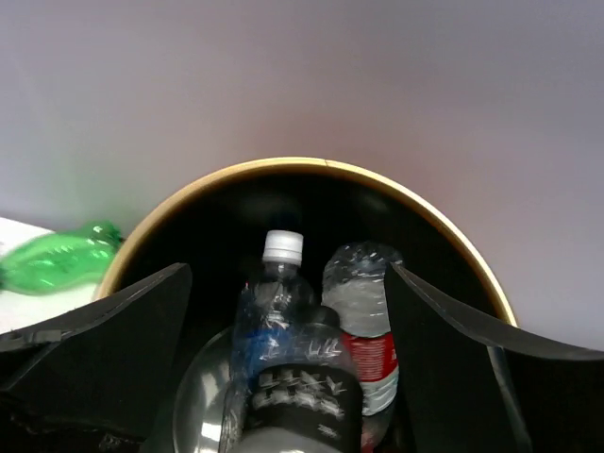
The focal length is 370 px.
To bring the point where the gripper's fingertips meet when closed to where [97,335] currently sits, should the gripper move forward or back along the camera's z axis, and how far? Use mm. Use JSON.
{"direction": "back", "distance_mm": 64}

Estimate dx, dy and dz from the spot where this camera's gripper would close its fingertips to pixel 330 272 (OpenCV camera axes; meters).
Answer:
(0.027, 0.013, 0.126)

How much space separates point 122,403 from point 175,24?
0.26 metres

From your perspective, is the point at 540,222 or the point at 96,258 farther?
the point at 96,258

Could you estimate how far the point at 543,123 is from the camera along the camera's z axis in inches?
10.56

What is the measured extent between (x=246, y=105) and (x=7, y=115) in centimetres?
25.5

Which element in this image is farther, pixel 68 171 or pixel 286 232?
pixel 68 171

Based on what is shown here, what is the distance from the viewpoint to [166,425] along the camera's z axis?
1.142 ft

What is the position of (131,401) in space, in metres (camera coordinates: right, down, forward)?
(-0.048, 0.047, 0.102)

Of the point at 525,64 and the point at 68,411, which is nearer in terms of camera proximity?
the point at 68,411

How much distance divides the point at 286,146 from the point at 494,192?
19.1 cm

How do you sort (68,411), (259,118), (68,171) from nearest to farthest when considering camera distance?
(68,411) → (259,118) → (68,171)

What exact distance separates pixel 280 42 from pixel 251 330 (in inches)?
8.07

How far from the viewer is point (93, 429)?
0.08 m

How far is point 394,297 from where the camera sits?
0.448 feet

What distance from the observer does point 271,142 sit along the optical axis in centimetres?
33.6

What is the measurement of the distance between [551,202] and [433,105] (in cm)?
14.4

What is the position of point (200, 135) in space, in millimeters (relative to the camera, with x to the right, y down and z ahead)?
(-95, -90, 344)

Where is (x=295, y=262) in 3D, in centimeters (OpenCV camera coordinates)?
(-0.5, 2.4, 29.4)

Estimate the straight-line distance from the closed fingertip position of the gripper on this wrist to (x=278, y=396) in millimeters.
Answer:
97

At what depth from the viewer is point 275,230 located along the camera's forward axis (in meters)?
0.29

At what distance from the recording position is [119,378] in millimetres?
95

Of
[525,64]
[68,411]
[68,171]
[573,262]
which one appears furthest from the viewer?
[68,171]

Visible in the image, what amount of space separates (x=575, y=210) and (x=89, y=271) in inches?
20.30

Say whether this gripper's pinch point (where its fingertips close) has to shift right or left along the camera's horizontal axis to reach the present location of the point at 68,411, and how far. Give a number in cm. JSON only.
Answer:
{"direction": "left", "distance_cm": 4.2}

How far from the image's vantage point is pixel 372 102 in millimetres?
286

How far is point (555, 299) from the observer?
0.42 meters
